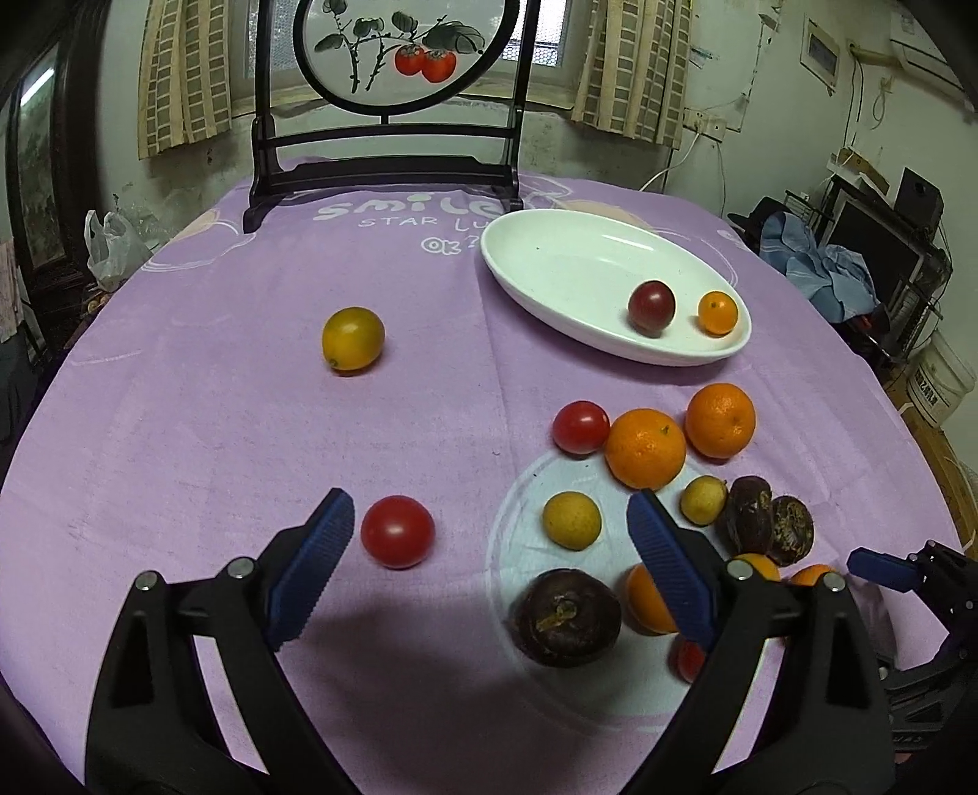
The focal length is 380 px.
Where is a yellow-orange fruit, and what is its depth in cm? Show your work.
Location: (353, 340)
Edge pixels: (348, 307), (358, 372)
Apparent size = √((358 - 348)² + (372 - 307)²) = 66 px
Actual size ≈ 3.9 cm
Depth = focal length × actual size / apparent size = 380 × 3.9 / 66 = 22.5 cm
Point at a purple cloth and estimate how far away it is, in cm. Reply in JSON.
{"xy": [214, 428], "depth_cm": 17.4}
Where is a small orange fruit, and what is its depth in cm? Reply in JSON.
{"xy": [719, 312], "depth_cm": 27.2}
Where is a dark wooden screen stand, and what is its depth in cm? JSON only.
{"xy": [386, 178], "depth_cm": 43.0}
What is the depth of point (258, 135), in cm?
32.9
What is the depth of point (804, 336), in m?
0.326
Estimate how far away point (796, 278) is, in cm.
77.5
